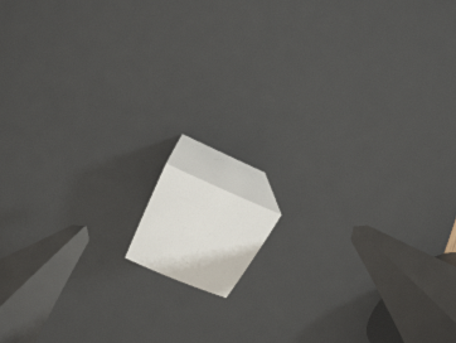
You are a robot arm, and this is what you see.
Q1. Would the gripper still be short of point x=73, y=86 after advancing 30 mm in the direction it points?
A1. yes

Q2. I want to point straight at point x=59, y=304. In my camera view, up or down?
A2. In the picture, down.

Q3. What planar move lines the claw up with the cube, no forward motion?
A3. Slide 6 mm left and 5 mm up.

Q4. Point x=73, y=86, left or right of the fingertips, and how much?
A4. Roughly 76 mm left.

Q5. Along the direction of approach, how far does the cube lie ahead of the tips?
A5. 7 mm ahead.

Q6. Please estimate the fingertips' distance from point x=219, y=62.
A6. Looks like 81 mm.

Q7. 33 mm forward along the gripper axis — would that still leave it short of point x=59, y=304?
A7. yes

